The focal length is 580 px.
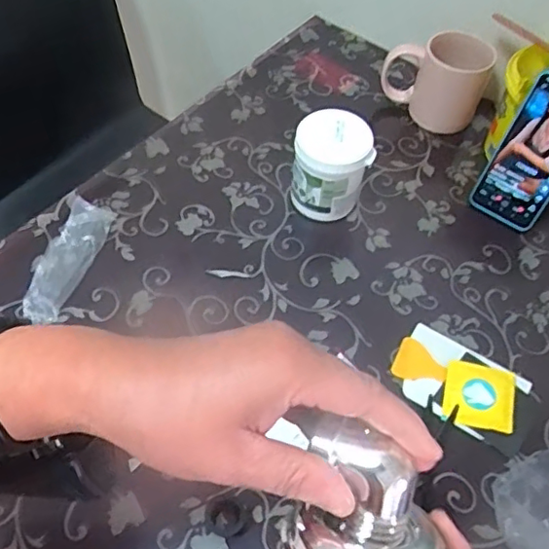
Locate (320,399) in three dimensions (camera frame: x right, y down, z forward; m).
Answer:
(0.018, 0.049, 0.227)

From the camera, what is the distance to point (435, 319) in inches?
24.73

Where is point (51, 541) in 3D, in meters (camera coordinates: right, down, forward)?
(-0.186, 0.222, 0.485)

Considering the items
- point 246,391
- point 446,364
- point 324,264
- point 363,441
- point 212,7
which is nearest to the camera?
point 246,391

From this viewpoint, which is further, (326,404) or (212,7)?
(212,7)

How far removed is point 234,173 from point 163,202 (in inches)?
3.88

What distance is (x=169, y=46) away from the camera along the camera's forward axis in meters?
1.306

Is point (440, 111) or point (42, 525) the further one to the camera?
point (440, 111)

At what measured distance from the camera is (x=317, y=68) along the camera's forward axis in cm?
85.1

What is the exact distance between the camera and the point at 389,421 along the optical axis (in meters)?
0.235

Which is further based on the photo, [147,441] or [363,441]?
[363,441]

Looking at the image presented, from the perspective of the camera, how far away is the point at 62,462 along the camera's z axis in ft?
0.900

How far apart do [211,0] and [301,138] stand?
2.649 feet

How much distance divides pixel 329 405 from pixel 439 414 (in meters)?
0.371

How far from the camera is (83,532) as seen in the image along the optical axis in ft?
1.607

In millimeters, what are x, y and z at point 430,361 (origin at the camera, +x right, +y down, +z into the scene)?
(159, 89, 594)

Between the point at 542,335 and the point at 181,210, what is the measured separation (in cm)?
42.6

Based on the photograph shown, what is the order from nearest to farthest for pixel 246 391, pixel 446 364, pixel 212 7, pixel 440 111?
pixel 246 391, pixel 446 364, pixel 440 111, pixel 212 7

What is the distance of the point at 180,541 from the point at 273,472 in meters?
0.309

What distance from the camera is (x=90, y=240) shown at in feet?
2.142

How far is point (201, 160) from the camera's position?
2.423 ft

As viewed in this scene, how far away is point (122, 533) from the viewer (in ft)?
1.613

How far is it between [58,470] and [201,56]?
1.207 m
